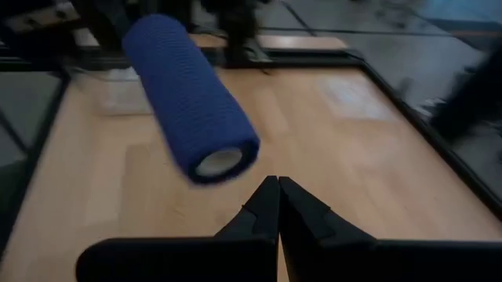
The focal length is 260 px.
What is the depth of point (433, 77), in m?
2.52
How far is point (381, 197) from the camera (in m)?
0.43
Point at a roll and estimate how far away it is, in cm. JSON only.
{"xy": [209, 134], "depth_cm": 10.9}
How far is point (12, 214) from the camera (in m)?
0.32
